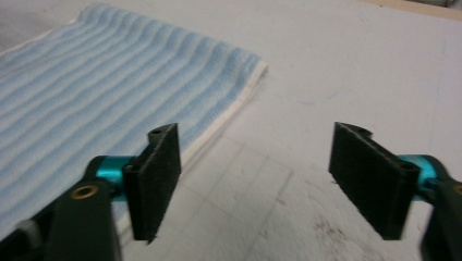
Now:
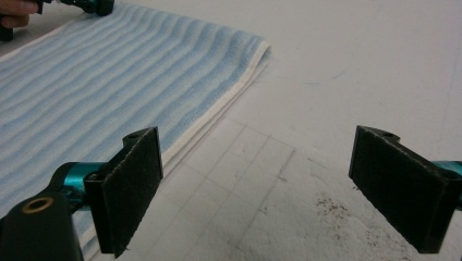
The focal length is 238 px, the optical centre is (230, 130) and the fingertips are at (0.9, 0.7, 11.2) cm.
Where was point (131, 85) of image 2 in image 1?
[125, 100]
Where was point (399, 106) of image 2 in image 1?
[390, 128]
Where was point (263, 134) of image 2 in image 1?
[260, 154]
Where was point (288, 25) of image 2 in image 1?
[282, 43]
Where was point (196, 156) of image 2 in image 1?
[195, 177]
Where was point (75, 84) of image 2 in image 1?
[64, 96]
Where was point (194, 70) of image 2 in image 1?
[191, 86]
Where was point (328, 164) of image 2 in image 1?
[325, 187]
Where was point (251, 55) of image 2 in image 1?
[249, 74]
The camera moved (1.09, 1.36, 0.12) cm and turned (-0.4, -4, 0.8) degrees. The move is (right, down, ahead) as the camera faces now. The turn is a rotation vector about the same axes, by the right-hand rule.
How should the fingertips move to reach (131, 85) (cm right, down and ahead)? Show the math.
In image 1: (125, 100)
Lens distortion: small
With the camera's turn undone = (125, 100) rotated by (0.4, 4, -0.8) degrees = (144, 100)
Parallax in y = 100 - 85 = 15 px
Pixels from centre = 100 - 130 = -30 px
Depth = (focal length * move down - pixels from centre * move ahead) / parallax = (238 * 1.36 - (-30) * 0.12) / 15 = (323.68 - (-3.6)) / 15 = 327.28 / 15 = 21.8 cm
Right of the camera = (x - centre x) * depth / focal length = (131 - 230) * 21.8 / 238 = -9.1 cm
Down from the camera = (y - centre y) * depth / focal length = (85 - 130) * 21.8 / 238 = -4.1 cm
Offset = (right, down, depth) - fingertips = (-9.1, -4.1, 21.8) - (0.9, 0.7, 11.2) = (-10.0, -4.8, 10.6) cm
Between the fingers? no
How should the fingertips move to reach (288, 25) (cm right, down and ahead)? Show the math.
In image 1: (282, 43)
Lens distortion: small
With the camera's turn undone = (282, 43) rotated by (0.4, 4, -0.8) degrees = (299, 39)
Parallax in y = 39 - 25 = 14 px
Pixels from centre = 39 - 130 = -91 px
Depth = (focal length * move down - pixels from centre * move ahead) / parallax = (238 * 1.36 - (-91) * 0.12) / 14 = (323.68 - (-10.92)) / 14 = 334.6 / 14 = 23.9 cm
Right of the camera = (x - centre x) * depth / focal length = (288 - 230) * 23.9 / 238 = 5.8 cm
Down from the camera = (y - centre y) * depth / focal length = (25 - 130) * 23.9 / 238 = -10.5 cm
Offset = (right, down, depth) - fingertips = (5.8, -10.5, 23.9) - (0.9, 0.7, 11.2) = (4.9, -11.2, 12.7) cm
Between the fingers? no
